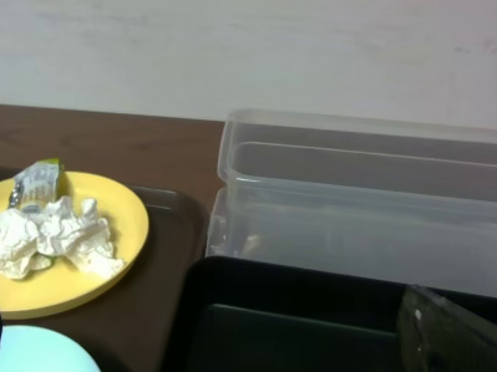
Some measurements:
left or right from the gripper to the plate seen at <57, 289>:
Left
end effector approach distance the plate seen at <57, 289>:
174 millimeters
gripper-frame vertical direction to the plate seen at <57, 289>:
Down
